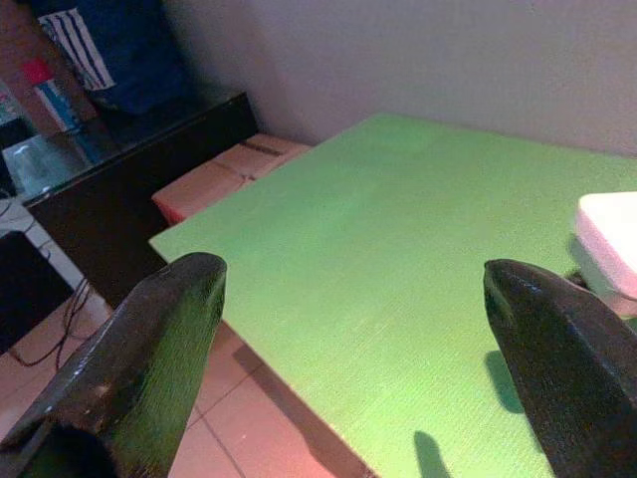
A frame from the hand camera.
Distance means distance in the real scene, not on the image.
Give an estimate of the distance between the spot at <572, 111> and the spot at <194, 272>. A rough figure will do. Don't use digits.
five hundred fifty-five millimetres
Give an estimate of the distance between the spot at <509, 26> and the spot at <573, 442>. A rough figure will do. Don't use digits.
five hundred forty-seven millimetres
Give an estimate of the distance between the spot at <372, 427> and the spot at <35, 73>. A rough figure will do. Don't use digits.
one thousand one hundred twelve millimetres
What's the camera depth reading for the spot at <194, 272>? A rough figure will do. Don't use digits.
eighty-five millimetres
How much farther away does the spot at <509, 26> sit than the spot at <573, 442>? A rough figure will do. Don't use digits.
four hundred nineteen millimetres
